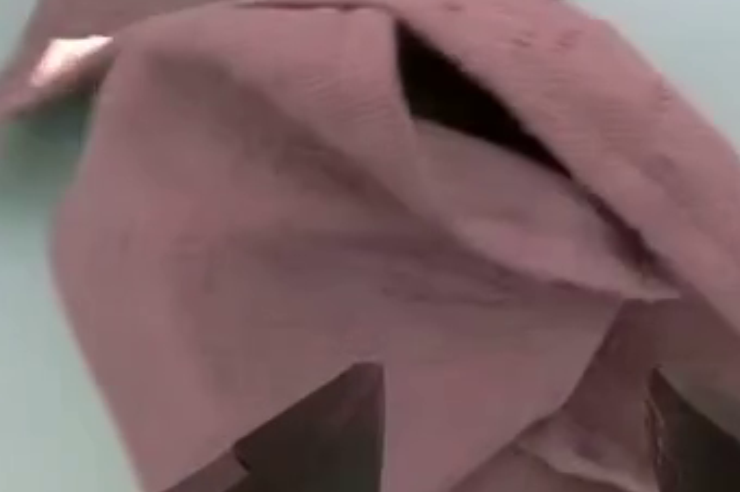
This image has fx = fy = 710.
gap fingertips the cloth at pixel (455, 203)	3.3 inches
